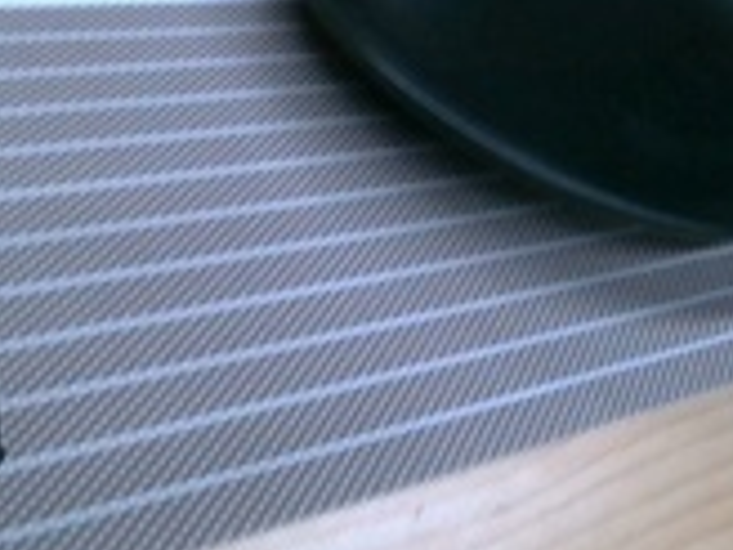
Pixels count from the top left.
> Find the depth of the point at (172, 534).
7.2 in
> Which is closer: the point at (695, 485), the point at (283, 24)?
the point at (695, 485)
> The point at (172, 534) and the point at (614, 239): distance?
6.1 in
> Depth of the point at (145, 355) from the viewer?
8.0 in
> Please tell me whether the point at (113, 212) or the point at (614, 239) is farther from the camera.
the point at (614, 239)
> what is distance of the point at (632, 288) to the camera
10.6 in
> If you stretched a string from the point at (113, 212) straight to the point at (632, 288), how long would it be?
5.5 in
